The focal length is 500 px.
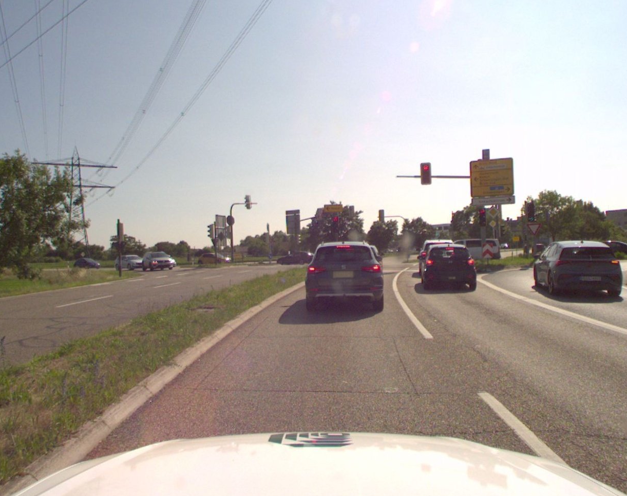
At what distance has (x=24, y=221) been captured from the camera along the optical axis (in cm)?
1889

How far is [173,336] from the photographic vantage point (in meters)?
7.05

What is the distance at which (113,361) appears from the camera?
18.6ft

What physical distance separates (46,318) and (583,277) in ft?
44.1

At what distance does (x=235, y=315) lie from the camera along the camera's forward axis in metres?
10.2

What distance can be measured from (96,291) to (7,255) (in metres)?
3.92

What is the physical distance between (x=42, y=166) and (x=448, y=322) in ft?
60.7

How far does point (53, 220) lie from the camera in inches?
797

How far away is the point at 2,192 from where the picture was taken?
17.9 meters

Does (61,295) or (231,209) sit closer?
(61,295)

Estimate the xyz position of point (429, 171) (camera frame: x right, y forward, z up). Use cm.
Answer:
(725, 3142, 473)

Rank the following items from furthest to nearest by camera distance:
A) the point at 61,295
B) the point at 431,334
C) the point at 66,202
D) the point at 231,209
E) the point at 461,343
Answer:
the point at 231,209 → the point at 66,202 → the point at 61,295 → the point at 431,334 → the point at 461,343

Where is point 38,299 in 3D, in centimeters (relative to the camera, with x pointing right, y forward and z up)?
(-845, 1510, -157)

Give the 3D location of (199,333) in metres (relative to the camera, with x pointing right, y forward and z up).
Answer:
(-1.81, 7.81, -1.33)

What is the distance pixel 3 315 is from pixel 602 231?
8036 centimetres

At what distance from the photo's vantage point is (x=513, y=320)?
9769 mm

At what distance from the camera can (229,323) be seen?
30.4ft

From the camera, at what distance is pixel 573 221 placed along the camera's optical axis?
72049mm

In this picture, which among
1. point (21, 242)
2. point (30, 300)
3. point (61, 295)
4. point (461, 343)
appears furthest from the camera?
point (21, 242)

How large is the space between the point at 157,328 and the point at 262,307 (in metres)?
4.11

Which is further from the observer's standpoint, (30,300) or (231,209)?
(231,209)

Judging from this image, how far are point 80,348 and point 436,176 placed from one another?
2784 cm
